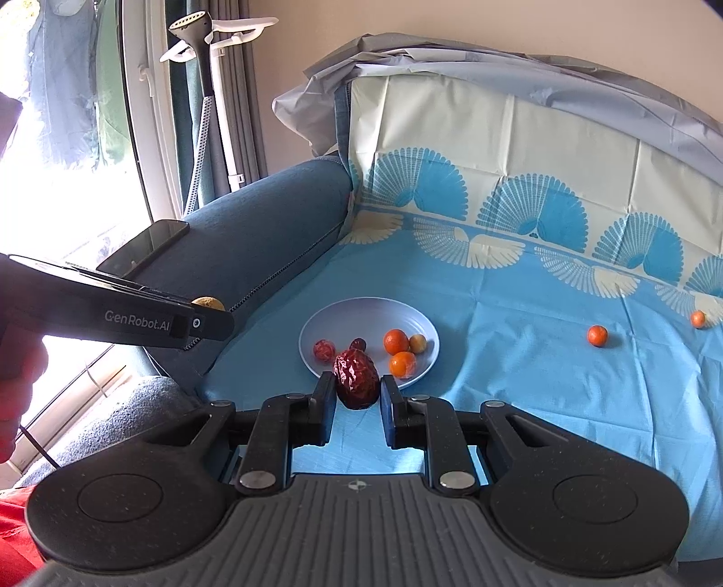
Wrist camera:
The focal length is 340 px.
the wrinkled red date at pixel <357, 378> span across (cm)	1.7
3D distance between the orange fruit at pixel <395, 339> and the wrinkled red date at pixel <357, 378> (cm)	32.9
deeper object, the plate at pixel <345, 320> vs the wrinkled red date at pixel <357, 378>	plate
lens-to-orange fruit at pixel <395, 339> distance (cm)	45.5
